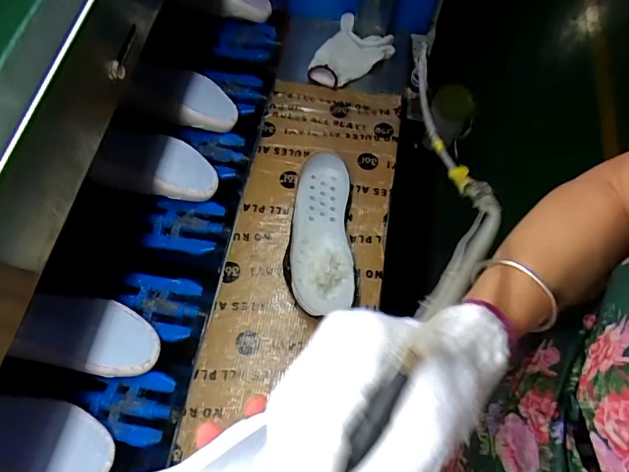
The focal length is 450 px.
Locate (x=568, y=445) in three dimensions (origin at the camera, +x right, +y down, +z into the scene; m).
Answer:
(0.172, 0.142, 0.301)

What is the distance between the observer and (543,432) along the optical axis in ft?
1.064

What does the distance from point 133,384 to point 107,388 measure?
33mm

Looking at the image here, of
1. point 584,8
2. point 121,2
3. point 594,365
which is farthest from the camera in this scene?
point 584,8

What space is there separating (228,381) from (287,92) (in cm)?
45.7

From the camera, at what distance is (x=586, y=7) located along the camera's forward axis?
145.5 cm

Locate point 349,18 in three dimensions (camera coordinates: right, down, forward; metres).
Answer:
(0.058, -0.363, 0.752)

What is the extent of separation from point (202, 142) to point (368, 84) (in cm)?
29.6

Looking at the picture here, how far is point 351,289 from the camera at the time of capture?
0.616 metres

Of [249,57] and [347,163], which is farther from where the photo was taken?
[249,57]

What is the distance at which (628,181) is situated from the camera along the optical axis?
1.043ft

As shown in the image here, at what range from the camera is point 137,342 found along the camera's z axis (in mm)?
620

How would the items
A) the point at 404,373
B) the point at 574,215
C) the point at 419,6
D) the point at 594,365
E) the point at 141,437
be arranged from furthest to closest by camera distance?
the point at 419,6
the point at 141,437
the point at 574,215
the point at 594,365
the point at 404,373

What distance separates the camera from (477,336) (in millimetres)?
244

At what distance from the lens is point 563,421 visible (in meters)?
0.306

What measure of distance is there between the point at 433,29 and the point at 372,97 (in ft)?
0.551

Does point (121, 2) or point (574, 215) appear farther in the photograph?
point (121, 2)

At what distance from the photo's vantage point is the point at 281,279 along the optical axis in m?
0.649

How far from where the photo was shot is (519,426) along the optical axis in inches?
13.35

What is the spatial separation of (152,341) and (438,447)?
524 mm

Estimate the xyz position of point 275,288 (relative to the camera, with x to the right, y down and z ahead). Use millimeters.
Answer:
(-56, 75, 644)

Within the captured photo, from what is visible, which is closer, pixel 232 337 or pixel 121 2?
pixel 232 337

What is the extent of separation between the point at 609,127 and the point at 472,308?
3.558 ft
